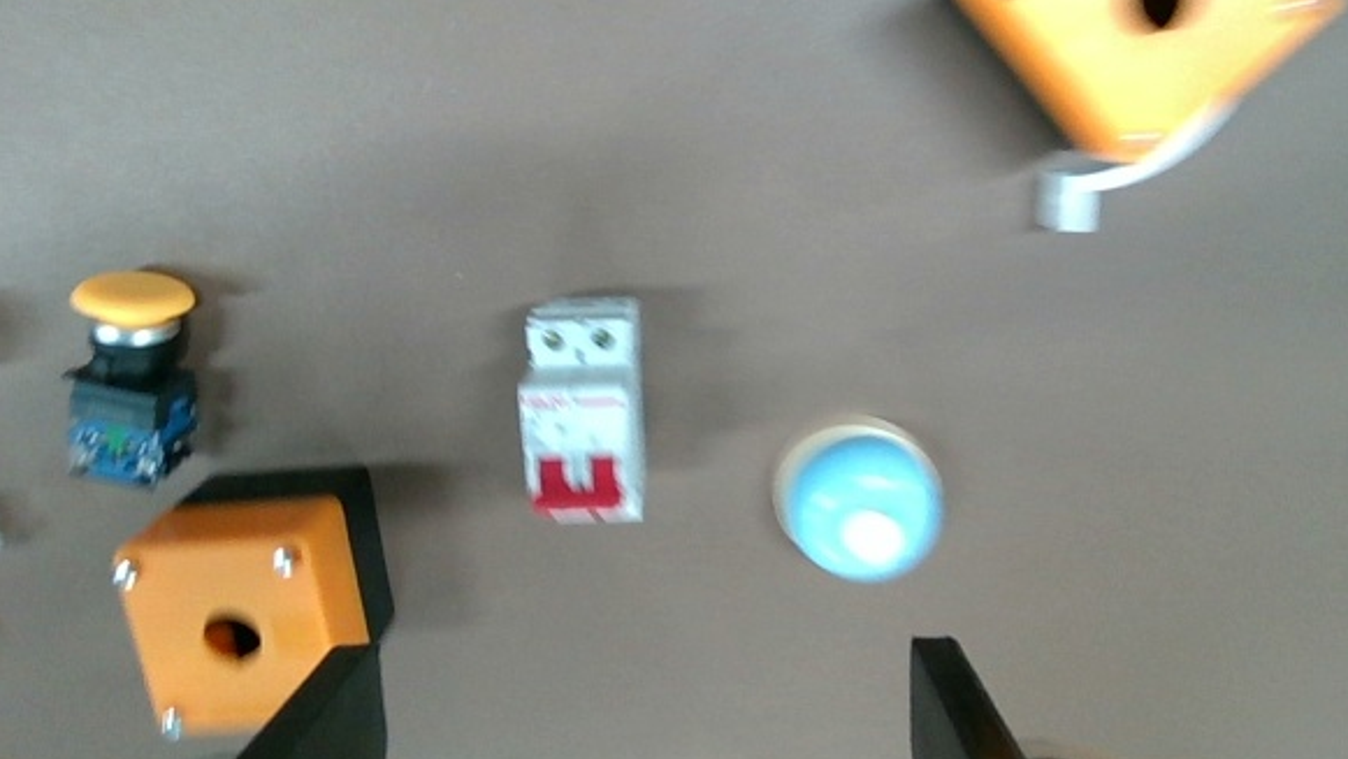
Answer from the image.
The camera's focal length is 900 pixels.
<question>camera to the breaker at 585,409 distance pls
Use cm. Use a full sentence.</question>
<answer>Looking through the camera, the breaker at 585,409 is about 30.3 centimetres away.</answer>
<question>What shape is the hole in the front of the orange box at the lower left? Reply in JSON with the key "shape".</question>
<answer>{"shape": "round"}</answer>
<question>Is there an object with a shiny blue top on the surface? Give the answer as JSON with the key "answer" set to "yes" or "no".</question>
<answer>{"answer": "yes"}</answer>
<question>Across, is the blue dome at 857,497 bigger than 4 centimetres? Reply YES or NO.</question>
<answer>YES</answer>
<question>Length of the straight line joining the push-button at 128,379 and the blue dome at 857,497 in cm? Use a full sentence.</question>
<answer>Taking depth into account, the push-button at 128,379 and the blue dome at 857,497 are 27.7 centimetres apart.</answer>
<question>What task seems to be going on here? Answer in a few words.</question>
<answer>Picking up electrical parts</answer>
